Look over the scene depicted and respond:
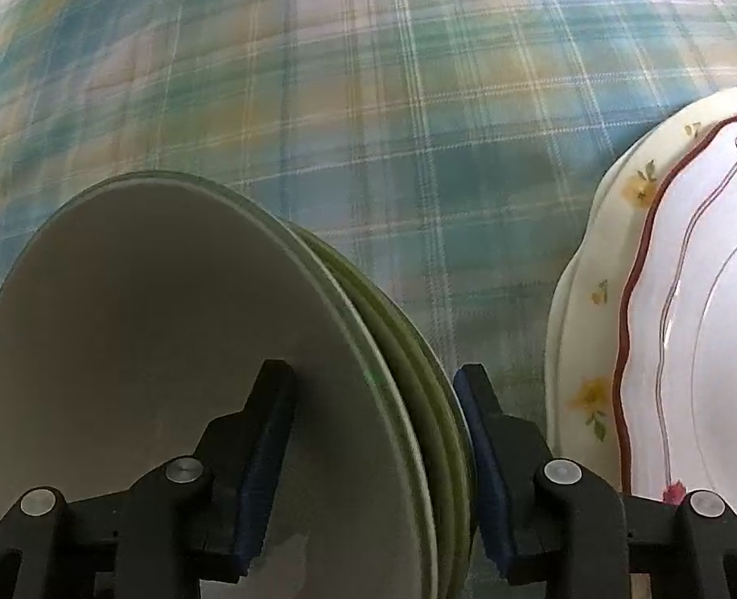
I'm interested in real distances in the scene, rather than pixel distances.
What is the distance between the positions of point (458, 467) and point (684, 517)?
0.042 metres

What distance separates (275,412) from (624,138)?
16.6cm

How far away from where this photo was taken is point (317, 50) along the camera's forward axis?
0.212m

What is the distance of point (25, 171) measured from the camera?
24.0 centimetres

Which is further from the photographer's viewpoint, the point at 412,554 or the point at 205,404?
the point at 205,404

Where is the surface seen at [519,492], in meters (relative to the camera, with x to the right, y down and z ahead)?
(0.025, 0.033, 0.076)

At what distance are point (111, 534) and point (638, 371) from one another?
0.389ft

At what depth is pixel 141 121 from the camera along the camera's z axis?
22.5 centimetres

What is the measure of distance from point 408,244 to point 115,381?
0.365ft

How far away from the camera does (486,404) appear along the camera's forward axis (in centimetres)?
9.8

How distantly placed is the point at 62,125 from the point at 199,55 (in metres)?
0.098

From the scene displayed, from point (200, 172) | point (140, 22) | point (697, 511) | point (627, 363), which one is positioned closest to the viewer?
point (697, 511)

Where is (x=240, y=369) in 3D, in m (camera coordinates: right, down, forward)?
(-0.032, 0.018, 0.122)

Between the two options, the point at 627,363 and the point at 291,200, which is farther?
the point at 291,200

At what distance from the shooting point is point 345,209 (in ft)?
0.624

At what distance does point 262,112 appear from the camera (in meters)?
0.210

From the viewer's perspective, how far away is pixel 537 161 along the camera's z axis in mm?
178

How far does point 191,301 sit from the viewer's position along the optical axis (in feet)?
0.377

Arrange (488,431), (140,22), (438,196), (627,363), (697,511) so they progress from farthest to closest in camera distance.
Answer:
(140,22)
(438,196)
(627,363)
(488,431)
(697,511)

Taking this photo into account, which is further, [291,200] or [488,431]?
[291,200]

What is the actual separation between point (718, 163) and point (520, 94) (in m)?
0.093

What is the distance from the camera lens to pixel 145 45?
240 mm

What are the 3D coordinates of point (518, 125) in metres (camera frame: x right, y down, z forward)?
(0.060, -0.069, 0.183)
